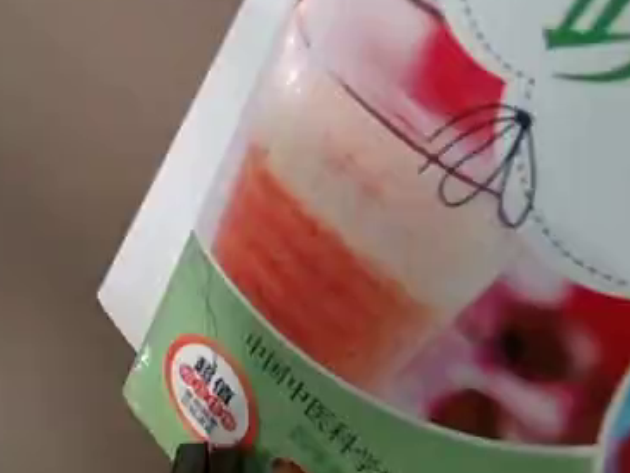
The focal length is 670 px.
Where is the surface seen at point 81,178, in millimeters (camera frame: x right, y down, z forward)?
(-92, -23, 256)

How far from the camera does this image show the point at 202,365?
16.0 cm

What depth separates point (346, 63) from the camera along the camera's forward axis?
0.12 m

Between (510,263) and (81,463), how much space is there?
255mm

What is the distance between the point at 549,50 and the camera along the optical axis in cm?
10.3

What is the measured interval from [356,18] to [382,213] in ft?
0.12

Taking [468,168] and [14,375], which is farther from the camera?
[14,375]

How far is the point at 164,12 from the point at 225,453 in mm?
141

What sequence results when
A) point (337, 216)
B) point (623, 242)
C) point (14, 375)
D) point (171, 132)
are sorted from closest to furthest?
1. point (623, 242)
2. point (337, 216)
3. point (171, 132)
4. point (14, 375)

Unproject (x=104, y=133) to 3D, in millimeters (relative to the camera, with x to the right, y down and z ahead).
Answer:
(-78, -38, 242)

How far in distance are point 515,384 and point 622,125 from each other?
0.147ft

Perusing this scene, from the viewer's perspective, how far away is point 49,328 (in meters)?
0.29

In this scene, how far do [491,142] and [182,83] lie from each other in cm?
13.1

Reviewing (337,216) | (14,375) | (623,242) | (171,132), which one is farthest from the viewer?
(14,375)

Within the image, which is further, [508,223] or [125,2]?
[125,2]

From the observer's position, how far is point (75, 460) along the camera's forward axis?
0.997 ft

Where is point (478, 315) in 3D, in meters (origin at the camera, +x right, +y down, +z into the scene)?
(0.028, 0.013, 0.117)

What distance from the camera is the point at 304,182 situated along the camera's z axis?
0.14 m

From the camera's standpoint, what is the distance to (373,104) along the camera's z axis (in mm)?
123

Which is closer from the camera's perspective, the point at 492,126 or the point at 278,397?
the point at 492,126

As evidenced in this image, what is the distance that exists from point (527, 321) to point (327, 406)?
48 mm

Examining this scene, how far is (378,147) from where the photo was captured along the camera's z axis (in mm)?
123

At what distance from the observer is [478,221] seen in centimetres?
11.4
